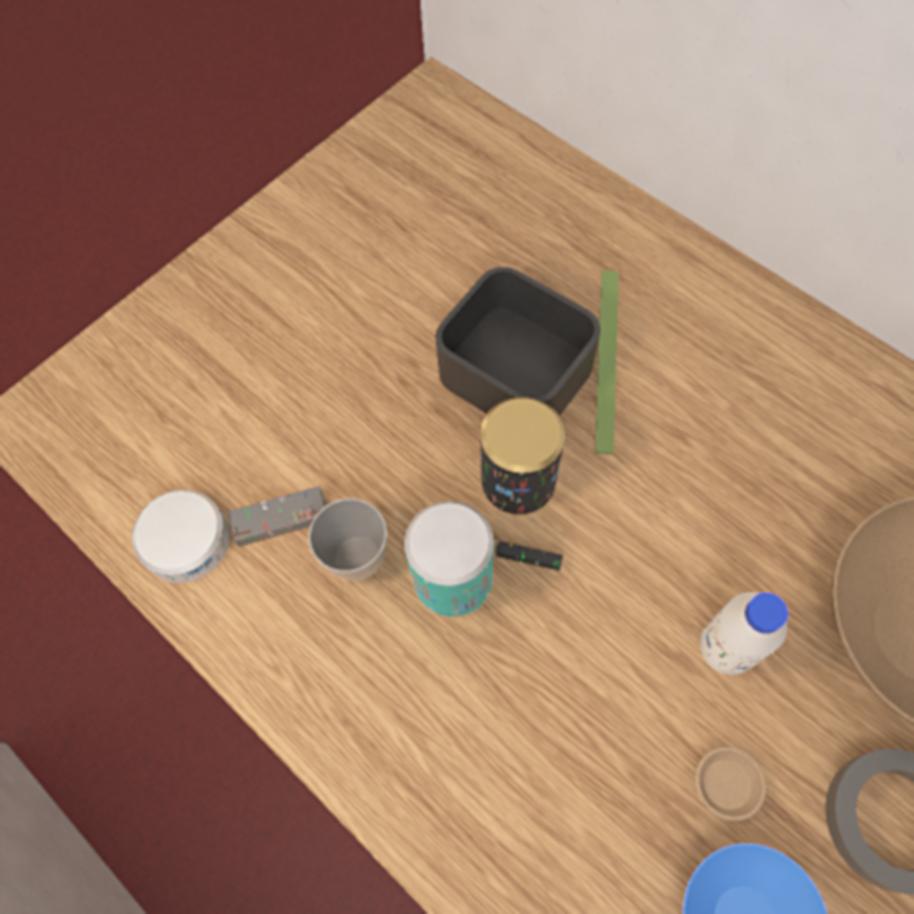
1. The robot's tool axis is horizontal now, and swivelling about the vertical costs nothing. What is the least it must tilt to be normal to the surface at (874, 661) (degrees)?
About 53 degrees
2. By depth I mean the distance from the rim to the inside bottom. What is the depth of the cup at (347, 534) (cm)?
About 6 cm
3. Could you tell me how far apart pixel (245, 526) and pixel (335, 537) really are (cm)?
About 9 cm
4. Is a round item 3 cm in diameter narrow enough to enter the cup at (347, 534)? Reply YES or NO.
YES
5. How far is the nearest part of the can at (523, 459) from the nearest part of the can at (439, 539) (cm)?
About 4 cm
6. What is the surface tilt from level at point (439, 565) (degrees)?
About 0 degrees
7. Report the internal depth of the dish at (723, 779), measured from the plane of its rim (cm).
About 1 cm
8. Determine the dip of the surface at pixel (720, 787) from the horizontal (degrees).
About 0 degrees
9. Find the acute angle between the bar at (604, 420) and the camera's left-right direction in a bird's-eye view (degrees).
About 84 degrees
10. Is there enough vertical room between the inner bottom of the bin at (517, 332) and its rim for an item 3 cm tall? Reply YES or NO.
YES
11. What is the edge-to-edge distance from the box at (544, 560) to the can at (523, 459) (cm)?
About 3 cm
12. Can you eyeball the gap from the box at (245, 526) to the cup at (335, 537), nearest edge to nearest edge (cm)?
About 2 cm
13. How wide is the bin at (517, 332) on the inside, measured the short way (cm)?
About 11 cm
